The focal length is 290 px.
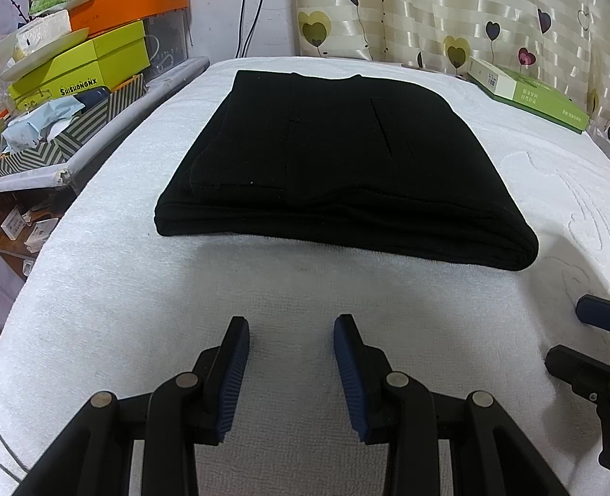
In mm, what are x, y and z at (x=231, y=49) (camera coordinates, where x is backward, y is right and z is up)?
(-551, -165, 462)

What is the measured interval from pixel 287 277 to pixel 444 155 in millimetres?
118

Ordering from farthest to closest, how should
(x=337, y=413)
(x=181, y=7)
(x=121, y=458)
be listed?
(x=181, y=7) > (x=337, y=413) > (x=121, y=458)

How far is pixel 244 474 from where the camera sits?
84 mm

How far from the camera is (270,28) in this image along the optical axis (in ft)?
1.672

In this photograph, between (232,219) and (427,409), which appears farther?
(232,219)

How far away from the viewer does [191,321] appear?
0.411ft

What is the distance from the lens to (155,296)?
0.133 meters

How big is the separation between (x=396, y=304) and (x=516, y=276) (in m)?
0.085

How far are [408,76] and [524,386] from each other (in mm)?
435

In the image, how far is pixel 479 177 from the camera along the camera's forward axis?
0.143m

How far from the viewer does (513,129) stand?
0.284 metres

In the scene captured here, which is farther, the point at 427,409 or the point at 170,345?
the point at 170,345

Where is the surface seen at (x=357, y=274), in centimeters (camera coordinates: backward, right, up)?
(-14.4, 2.6, -1.3)

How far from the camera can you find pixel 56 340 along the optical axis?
11.1cm

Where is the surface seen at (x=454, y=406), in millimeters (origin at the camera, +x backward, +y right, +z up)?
(-69, 45, -47)

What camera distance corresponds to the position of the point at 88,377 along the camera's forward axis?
0.102 metres

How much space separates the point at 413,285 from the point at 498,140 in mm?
241

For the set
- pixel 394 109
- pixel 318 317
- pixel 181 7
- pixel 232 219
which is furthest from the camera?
pixel 181 7

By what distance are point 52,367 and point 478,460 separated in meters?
0.183

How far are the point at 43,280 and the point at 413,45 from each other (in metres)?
0.638

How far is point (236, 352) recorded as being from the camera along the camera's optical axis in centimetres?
9.3
